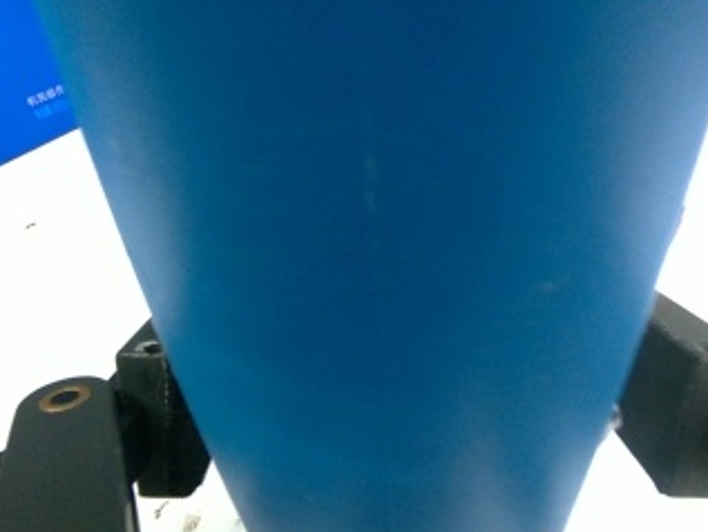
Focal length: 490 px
- how about pixel [695, 363], is it farther than 2 in from the camera
Answer in JSON.
- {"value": true}
- Depth to pixel [61, 323], please. In inches, please. Answer in JSON.
- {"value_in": 7.7}
- What's the depth of pixel [72, 166] in this frame (inches)? Answer in JSON.
- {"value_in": 11.9}
- the depth at pixel [74, 405] (inches)? Answer in JSON.
- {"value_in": 2.6}
